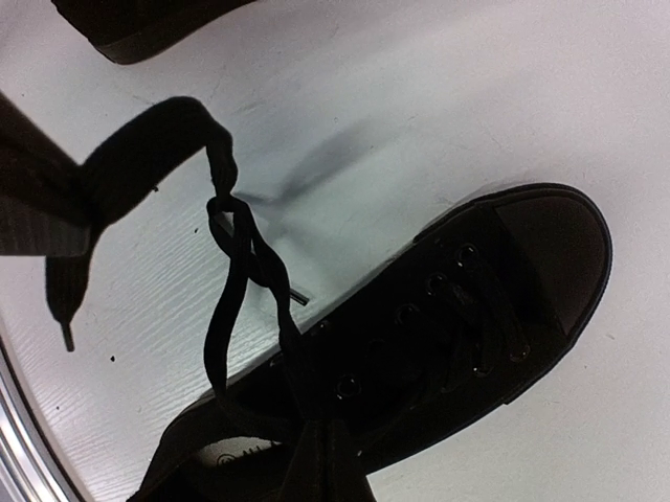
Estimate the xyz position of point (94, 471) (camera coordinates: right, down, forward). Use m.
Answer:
(-0.164, 0.156, 0.185)

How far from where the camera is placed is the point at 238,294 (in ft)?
0.57

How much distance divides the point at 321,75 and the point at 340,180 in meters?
0.06

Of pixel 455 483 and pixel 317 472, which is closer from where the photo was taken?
pixel 317 472

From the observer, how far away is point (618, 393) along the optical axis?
15.7 centimetres

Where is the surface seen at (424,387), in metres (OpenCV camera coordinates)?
(0.035, 0.049, 0.120)

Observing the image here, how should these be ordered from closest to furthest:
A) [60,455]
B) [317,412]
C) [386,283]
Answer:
[317,412]
[386,283]
[60,455]

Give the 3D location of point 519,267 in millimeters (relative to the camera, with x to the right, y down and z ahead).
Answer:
(74, 6, 125)

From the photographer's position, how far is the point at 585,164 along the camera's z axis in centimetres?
16.8

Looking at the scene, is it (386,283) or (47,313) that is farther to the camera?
(47,313)

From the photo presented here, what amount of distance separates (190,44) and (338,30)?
9.6cm

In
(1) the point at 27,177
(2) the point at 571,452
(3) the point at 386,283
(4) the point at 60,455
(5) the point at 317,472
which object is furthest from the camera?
(4) the point at 60,455

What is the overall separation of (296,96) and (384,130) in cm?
5.2

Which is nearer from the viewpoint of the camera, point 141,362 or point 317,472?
point 317,472

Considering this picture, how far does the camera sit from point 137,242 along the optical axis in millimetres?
189

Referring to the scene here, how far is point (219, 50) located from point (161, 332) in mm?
171

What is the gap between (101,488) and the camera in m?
0.18

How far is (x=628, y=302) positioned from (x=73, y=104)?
1.279 feet

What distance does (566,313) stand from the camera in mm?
125

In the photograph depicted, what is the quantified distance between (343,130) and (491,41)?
4.36 inches

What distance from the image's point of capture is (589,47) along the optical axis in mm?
170

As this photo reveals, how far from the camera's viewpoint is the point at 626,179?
164 millimetres

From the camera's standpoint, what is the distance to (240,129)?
0.614 feet
